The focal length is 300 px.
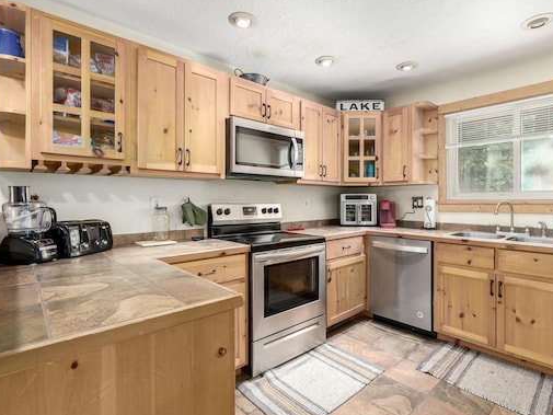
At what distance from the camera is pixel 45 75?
5.45 ft

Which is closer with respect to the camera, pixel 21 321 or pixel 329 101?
pixel 21 321

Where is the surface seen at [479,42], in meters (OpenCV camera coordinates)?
(1.53, -1.25, 2.20)

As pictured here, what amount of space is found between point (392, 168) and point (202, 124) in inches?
79.2

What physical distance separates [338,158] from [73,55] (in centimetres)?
239

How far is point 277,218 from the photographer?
2.93 meters

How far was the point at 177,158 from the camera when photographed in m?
2.11

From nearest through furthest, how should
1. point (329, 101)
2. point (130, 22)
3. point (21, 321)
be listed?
point (21, 321) → point (130, 22) → point (329, 101)

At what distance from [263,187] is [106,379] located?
233 centimetres

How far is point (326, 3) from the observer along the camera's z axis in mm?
1790

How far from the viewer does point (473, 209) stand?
285cm

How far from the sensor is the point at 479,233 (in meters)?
2.72

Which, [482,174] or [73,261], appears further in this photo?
[482,174]

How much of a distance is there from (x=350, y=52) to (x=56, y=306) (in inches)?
97.5

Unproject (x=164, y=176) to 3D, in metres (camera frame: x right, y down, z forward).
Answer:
(-0.77, -0.22, 2.14)

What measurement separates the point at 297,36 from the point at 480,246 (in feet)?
6.95

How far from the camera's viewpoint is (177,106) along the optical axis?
2109mm

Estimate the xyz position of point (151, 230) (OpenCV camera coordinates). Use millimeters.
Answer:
(-928, 169, 2313)

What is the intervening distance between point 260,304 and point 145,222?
1.04 m

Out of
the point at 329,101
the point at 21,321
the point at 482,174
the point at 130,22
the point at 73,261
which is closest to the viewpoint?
the point at 21,321

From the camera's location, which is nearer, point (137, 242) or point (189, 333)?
point (189, 333)

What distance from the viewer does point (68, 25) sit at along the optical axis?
1.72 metres

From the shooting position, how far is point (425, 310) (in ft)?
8.60
